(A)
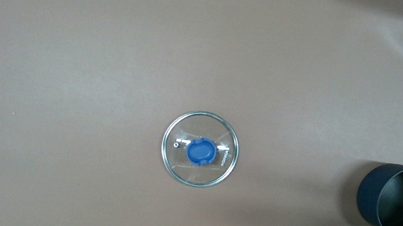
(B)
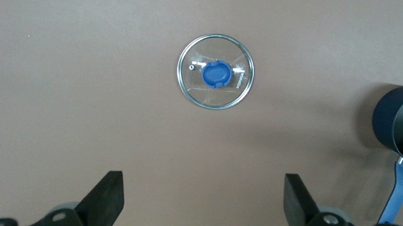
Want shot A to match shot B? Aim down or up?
Down
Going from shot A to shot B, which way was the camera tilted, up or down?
Down
